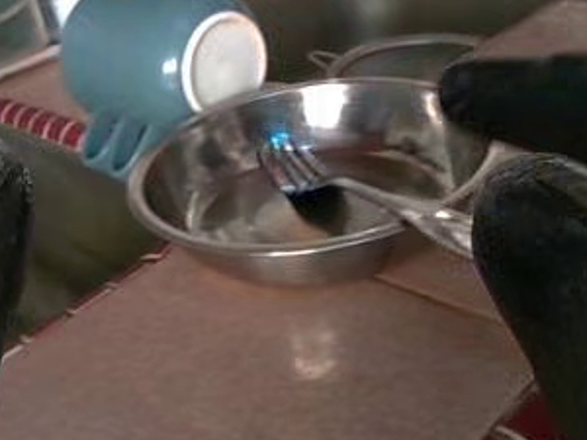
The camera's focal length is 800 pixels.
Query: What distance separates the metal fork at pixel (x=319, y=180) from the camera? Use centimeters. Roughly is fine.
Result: 35
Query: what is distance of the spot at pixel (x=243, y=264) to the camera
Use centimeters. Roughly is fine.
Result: 27
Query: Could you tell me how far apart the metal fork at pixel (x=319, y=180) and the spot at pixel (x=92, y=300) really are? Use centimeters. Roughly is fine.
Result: 11
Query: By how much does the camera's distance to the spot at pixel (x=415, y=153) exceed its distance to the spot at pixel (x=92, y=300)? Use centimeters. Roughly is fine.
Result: 5
